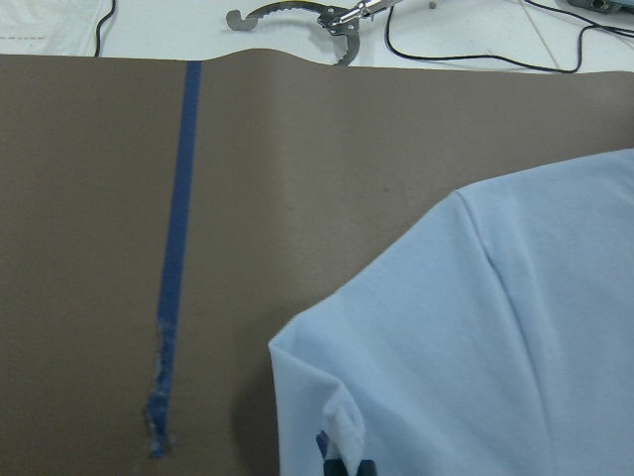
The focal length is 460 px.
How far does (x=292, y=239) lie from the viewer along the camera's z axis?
0.254 metres

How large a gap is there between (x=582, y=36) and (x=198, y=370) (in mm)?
650

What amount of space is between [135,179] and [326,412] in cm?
17.3

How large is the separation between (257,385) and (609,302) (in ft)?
0.647

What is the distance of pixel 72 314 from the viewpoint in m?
0.217

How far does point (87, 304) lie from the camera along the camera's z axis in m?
0.220

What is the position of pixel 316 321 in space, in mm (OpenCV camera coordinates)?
(0, 38, 216)

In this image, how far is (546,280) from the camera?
10.16 inches

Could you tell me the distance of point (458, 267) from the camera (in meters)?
0.255

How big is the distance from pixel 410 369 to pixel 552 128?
0.217m

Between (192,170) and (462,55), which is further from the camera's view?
(462,55)

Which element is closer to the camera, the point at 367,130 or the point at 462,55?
the point at 367,130

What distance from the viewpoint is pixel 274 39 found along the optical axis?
52.8cm

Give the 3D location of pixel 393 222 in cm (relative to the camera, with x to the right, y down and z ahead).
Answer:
(4.4, -1.1, 26.8)

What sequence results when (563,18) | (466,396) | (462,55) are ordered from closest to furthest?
(466,396), (462,55), (563,18)

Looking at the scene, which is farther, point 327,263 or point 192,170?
point 192,170

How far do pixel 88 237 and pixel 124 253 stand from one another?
21 mm

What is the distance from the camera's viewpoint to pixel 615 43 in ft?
1.971

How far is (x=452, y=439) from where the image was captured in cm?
20.5

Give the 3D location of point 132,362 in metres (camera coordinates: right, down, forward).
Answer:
(-0.084, 0.055, 0.208)

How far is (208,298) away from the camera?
229mm

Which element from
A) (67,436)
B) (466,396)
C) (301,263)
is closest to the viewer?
(67,436)

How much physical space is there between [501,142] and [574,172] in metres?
0.051
